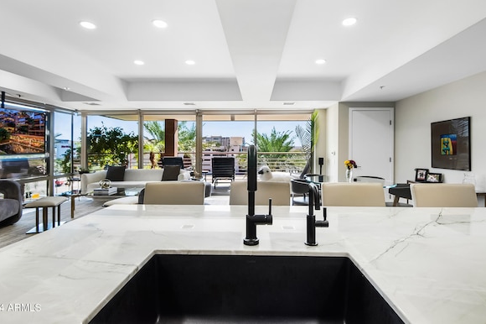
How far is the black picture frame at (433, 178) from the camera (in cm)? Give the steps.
Edge pixels: (426, 177), (442, 178)
True size ≈ 25.8 cm
Apparent size = √((442 − 426)² + (178 − 177)²) = 16 px
Focal length ≈ 270 px
Distance = focal length × true size ÷ apparent size = 270 × 25.8 ÷ 16 = 435.4 cm
